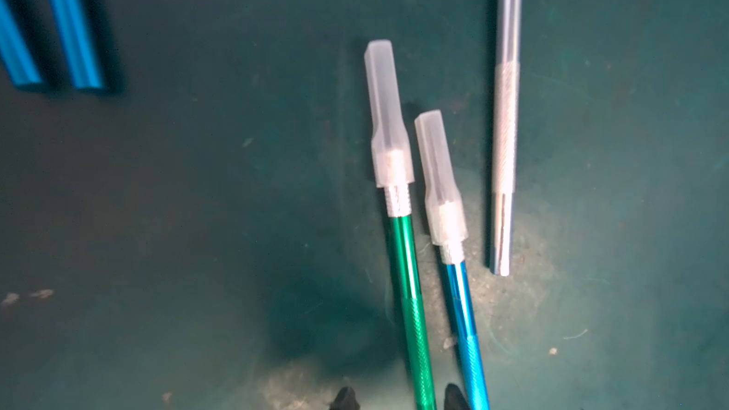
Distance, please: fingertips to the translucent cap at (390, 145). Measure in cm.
7.0 cm

